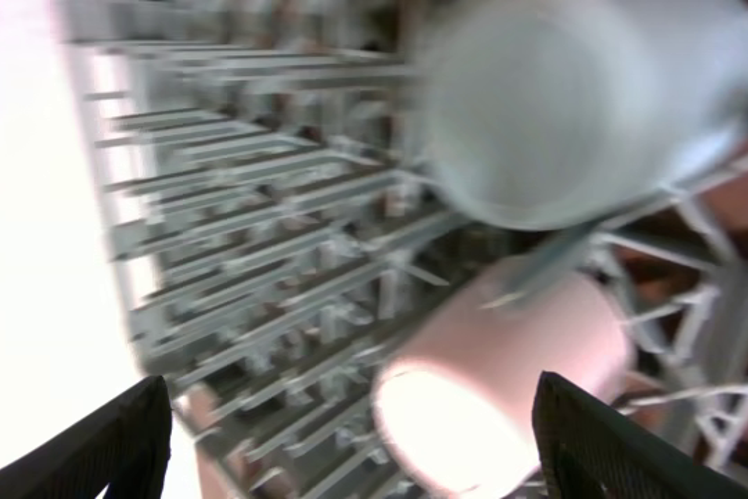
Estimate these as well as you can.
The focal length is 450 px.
**So how far away from us is the pink cup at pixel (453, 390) in this picture, in cm? Leave out the unit.**
14.3

**lateral delta fingertips to the pink cup
[cm] Leave out the unit. Use signs: + is right.**
3.1

